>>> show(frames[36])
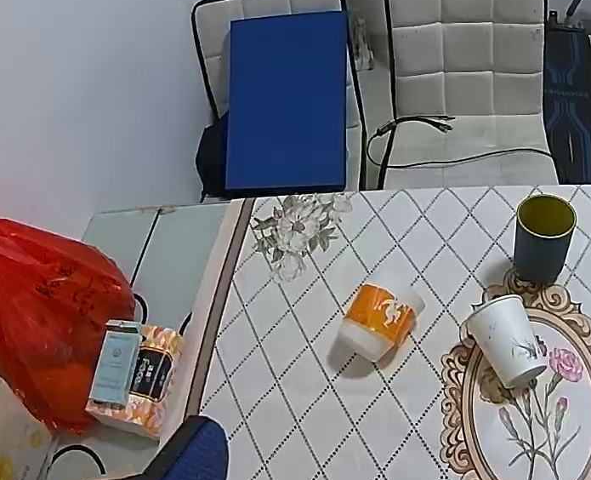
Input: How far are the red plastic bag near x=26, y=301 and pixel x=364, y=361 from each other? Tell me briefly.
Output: Straight line: 443 millimeters.
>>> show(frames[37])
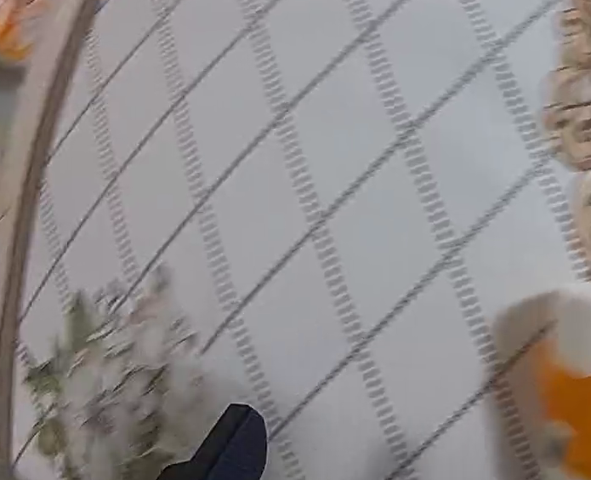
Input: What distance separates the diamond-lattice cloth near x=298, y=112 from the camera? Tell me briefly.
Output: I'd estimate 275 millimeters.
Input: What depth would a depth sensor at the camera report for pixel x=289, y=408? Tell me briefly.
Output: Around 263 millimeters.
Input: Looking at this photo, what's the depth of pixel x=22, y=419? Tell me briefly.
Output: 326 millimeters.
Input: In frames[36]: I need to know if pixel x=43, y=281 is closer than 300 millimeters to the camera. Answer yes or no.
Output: no
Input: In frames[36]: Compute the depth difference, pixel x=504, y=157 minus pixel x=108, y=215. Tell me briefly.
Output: Pixel x=504, y=157 is 269 millimeters farther back.
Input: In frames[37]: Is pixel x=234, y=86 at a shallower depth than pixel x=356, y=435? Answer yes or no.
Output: no
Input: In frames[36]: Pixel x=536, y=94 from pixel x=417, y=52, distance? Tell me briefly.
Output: It comes to 343 millimeters.
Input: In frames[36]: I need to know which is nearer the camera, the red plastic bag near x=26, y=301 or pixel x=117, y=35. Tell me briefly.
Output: Pretty sure it's the red plastic bag near x=26, y=301.
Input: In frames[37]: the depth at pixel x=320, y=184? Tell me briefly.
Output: Maybe 268 millimeters.
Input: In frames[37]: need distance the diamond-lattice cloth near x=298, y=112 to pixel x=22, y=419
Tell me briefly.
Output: Just about 285 millimeters.
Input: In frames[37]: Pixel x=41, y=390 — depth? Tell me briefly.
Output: The depth is 320 millimeters.
